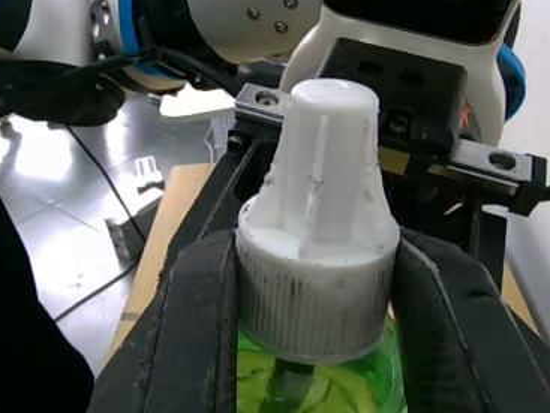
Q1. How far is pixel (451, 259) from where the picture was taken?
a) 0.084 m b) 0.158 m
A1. a

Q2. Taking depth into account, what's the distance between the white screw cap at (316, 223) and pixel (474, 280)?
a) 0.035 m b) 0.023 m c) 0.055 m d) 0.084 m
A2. b

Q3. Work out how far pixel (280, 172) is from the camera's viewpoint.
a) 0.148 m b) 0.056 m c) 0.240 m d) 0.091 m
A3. d

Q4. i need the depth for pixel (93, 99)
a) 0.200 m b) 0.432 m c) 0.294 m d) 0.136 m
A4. c

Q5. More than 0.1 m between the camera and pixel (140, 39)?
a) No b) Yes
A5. b

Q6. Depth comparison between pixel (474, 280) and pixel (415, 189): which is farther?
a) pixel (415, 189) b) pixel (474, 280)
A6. a

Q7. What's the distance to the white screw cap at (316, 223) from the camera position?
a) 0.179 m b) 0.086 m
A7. b

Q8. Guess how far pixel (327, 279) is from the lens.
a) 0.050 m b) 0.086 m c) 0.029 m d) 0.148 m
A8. b

